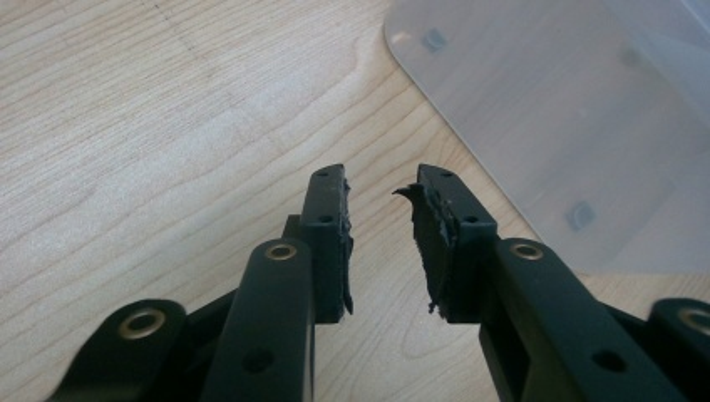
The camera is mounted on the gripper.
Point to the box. <568, 108>
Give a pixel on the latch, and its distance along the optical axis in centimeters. I can't find the latch in this picture.
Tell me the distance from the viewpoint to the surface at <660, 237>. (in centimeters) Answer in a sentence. The depth is 19.4 cm.
